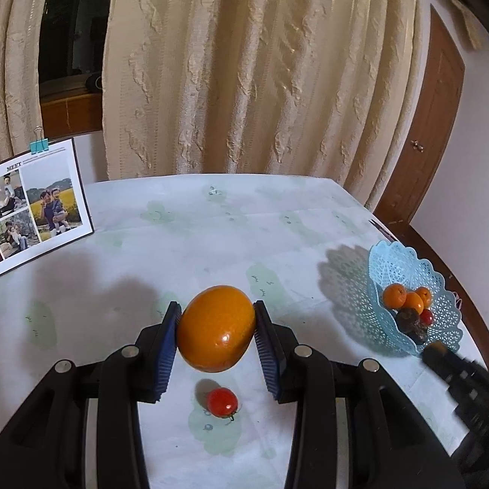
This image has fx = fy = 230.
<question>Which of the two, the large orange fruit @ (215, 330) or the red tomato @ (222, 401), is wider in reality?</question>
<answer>large orange fruit</answer>
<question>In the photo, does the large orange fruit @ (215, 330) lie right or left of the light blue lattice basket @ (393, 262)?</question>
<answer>left</answer>
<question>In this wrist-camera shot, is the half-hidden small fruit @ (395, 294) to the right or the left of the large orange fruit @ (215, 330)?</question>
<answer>right</answer>
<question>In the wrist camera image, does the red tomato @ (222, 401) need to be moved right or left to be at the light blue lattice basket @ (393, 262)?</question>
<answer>right</answer>
